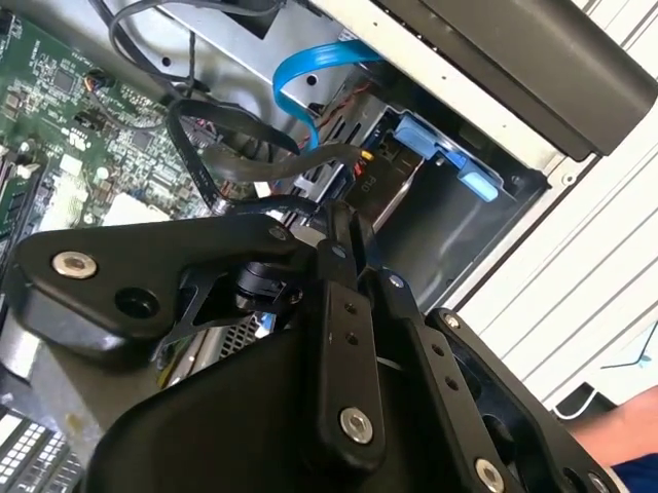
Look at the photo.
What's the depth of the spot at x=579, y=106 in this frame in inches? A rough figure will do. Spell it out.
five inches
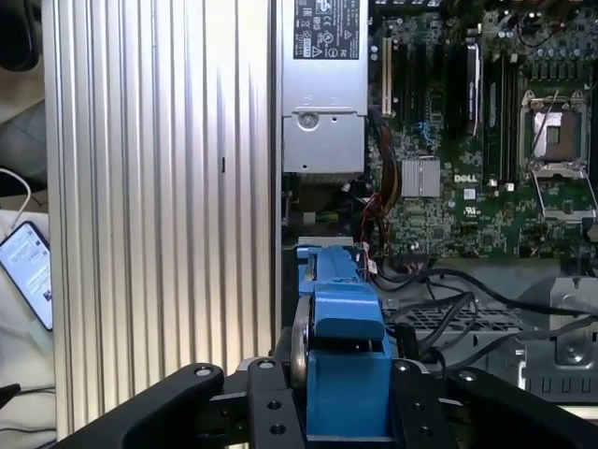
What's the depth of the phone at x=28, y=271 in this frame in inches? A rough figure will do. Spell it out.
twenty-one inches
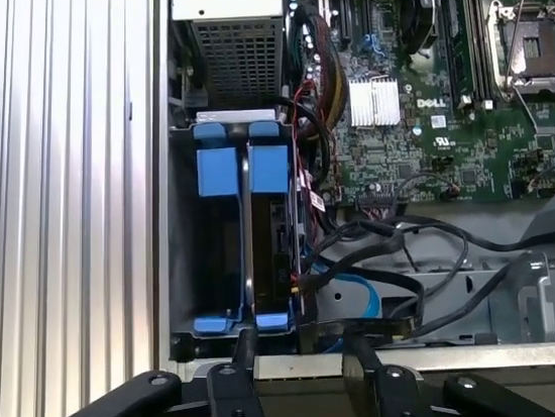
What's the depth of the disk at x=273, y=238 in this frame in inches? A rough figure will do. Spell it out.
nine inches
